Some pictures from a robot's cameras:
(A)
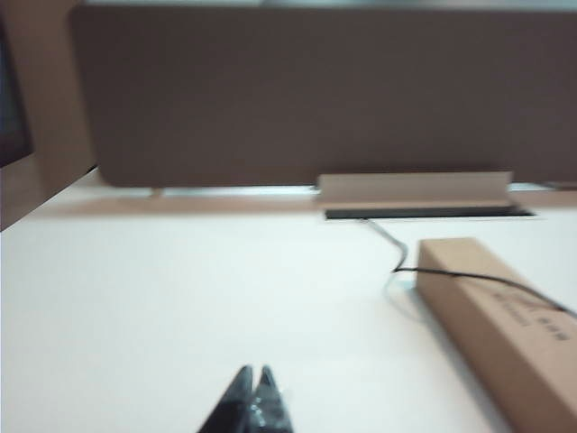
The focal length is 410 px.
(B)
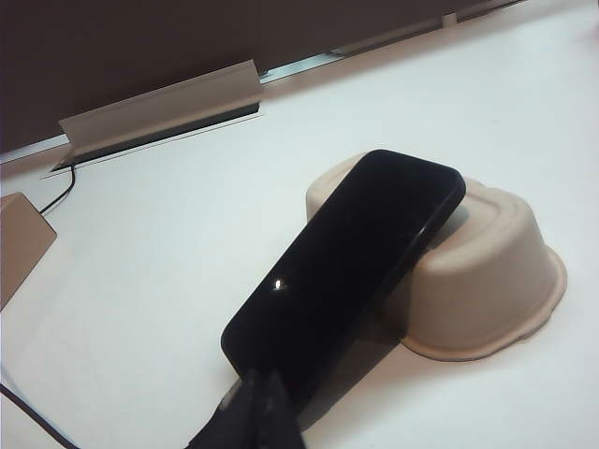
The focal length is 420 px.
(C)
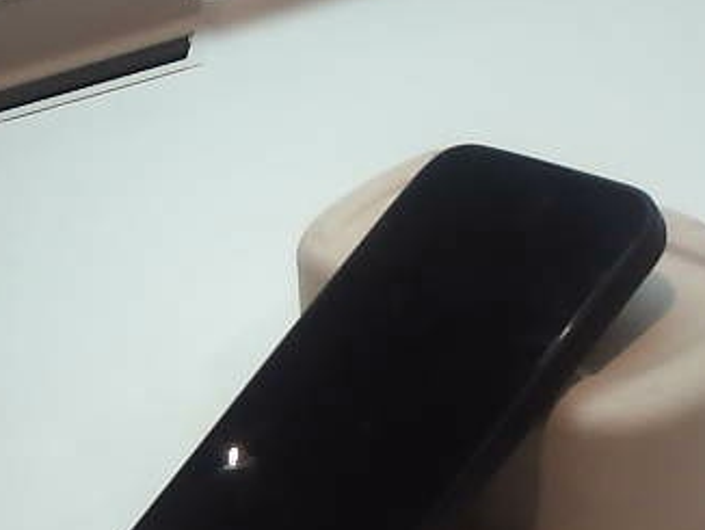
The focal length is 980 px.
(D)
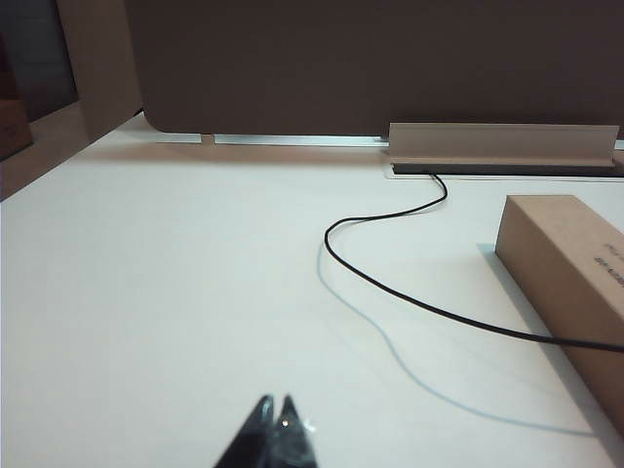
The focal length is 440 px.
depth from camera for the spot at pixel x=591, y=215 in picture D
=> 39.7 centimetres
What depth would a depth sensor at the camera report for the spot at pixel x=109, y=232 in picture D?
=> 50.6 centimetres
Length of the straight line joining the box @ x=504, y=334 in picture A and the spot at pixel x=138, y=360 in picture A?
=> 31.4 centimetres
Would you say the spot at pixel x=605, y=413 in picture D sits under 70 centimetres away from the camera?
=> yep
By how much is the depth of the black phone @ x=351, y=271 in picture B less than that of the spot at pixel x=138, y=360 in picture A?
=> 15.0 centimetres
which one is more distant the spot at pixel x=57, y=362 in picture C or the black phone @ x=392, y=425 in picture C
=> the spot at pixel x=57, y=362 in picture C
